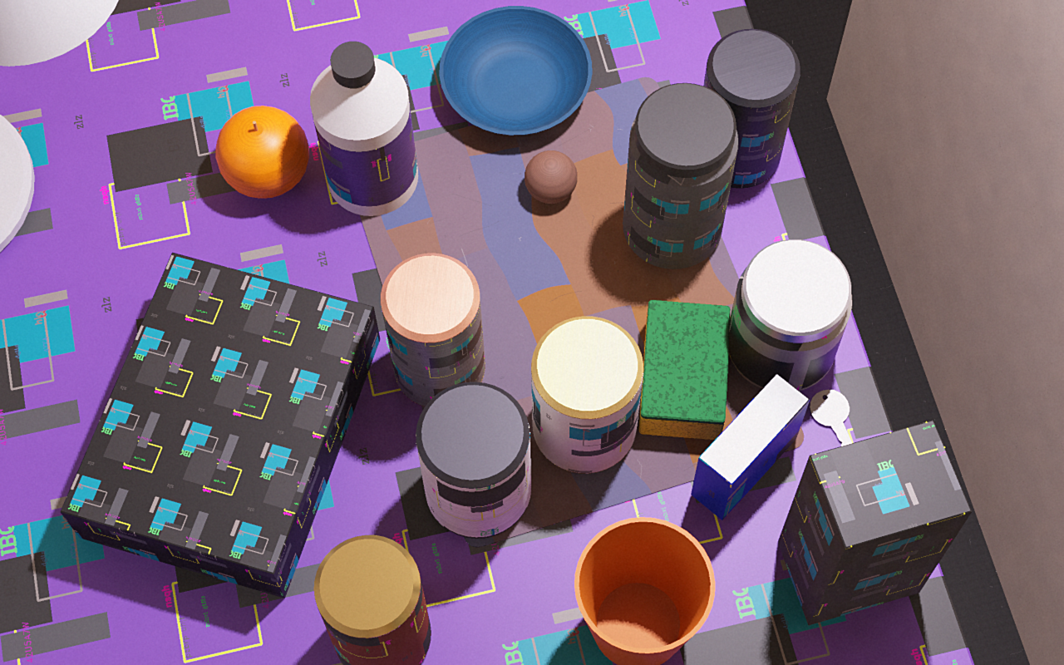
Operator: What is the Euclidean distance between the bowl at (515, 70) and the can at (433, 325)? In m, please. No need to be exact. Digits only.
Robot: 0.3
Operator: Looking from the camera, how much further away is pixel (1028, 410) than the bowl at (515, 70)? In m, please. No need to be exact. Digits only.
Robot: 0.4
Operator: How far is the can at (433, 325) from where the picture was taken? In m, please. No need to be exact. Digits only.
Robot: 1.2
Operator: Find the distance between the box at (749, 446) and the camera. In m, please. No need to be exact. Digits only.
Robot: 1.2
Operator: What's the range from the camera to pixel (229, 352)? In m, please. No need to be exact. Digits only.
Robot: 1.2
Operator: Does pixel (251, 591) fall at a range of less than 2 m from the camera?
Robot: yes
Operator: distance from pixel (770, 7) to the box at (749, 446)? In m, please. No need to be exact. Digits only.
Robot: 1.3
